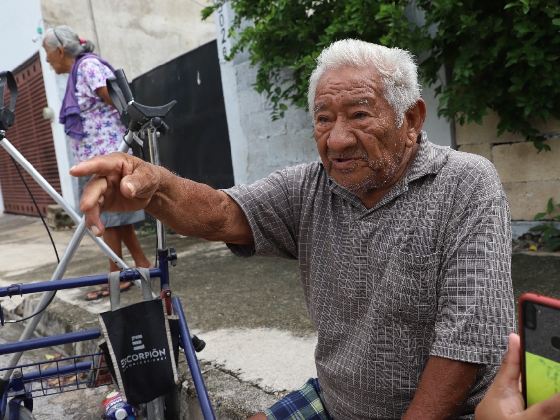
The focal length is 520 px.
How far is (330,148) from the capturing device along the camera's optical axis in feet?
4.87

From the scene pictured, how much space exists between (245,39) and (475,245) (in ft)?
11.4

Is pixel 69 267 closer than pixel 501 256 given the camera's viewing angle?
No

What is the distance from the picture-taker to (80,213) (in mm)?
6134

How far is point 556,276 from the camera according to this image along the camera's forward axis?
10.1 feet

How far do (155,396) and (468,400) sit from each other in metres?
1.18

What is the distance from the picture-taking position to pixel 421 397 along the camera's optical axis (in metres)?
1.26

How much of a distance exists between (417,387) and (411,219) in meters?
0.44

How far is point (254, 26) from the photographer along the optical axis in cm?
424

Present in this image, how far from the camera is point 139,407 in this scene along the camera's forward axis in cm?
228

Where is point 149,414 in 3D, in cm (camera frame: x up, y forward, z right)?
(-88, 222, -56)

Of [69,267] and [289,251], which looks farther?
[69,267]

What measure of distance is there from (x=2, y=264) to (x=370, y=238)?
565 cm

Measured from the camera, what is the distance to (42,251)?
21.4 feet

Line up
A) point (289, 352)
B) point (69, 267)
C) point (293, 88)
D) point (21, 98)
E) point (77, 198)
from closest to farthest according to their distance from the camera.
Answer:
point (289, 352) → point (293, 88) → point (69, 267) → point (77, 198) → point (21, 98)

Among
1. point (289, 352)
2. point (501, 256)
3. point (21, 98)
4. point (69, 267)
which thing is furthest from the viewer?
point (21, 98)

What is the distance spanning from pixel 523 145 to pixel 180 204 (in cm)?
296

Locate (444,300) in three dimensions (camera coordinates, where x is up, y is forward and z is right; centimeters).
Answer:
(-23, 130, 41)

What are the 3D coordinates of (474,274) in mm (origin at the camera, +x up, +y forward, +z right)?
(-156, 1258, 470)

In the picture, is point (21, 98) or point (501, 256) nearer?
point (501, 256)

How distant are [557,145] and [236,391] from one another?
2.72 m

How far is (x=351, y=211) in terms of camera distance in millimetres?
1542

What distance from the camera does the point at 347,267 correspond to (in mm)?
1502
